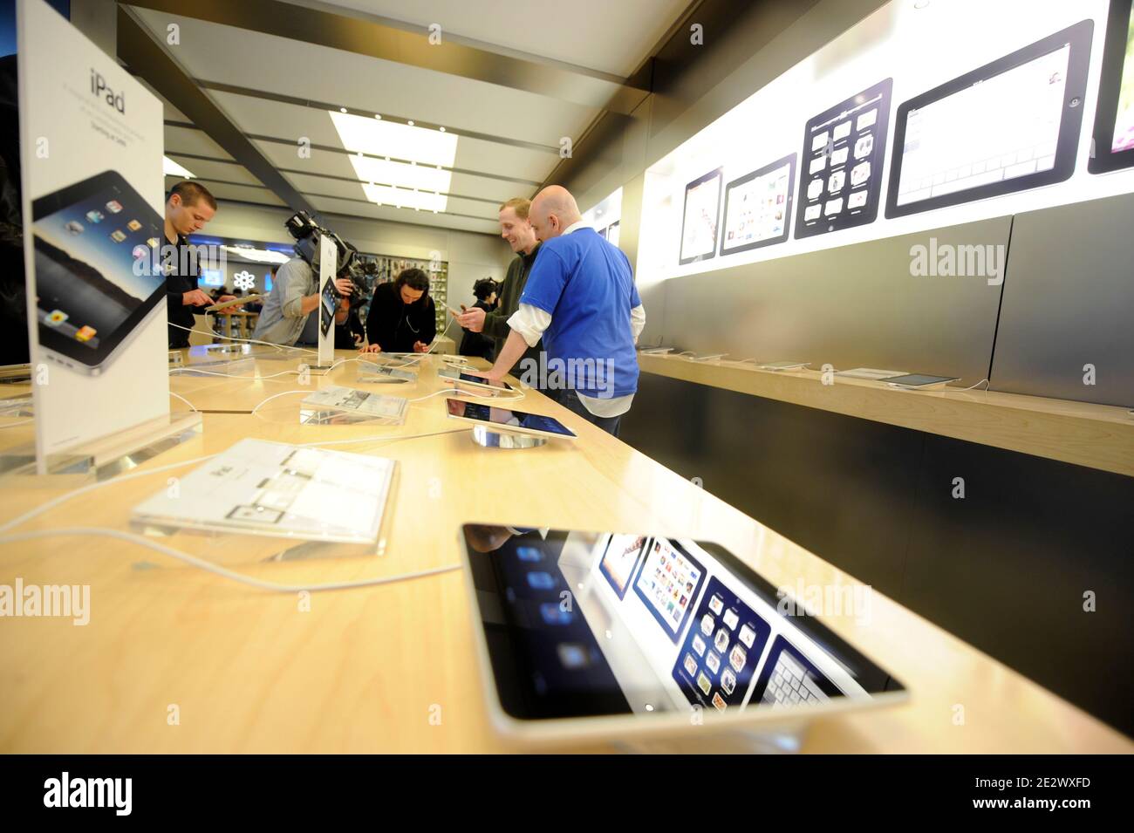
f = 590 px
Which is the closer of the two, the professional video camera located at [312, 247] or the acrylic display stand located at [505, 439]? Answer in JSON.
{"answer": "acrylic display stand"}

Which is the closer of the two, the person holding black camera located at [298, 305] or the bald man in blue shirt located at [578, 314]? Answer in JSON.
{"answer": "bald man in blue shirt"}

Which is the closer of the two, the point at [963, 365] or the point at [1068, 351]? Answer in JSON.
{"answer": "point at [1068, 351]"}

